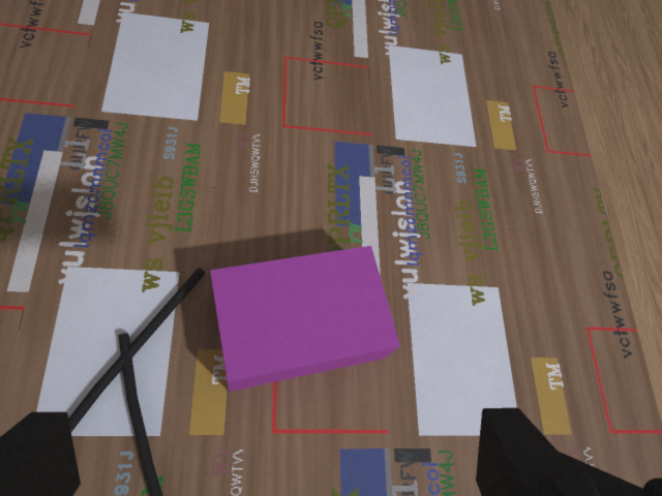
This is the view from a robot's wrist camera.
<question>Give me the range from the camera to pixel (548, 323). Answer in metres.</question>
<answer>Roughly 0.258 metres</answer>
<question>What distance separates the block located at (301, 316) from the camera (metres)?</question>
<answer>Roughly 0.211 metres</answer>
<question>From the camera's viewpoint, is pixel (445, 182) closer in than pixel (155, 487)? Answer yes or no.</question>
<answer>No</answer>
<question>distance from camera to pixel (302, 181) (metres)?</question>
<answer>Roughly 0.267 metres</answer>
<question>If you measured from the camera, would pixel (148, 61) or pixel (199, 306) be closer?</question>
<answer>Pixel (199, 306)</answer>
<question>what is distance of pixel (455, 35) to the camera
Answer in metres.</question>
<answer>Roughly 0.332 metres</answer>
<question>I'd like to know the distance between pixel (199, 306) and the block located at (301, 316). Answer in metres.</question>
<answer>Roughly 0.052 metres</answer>
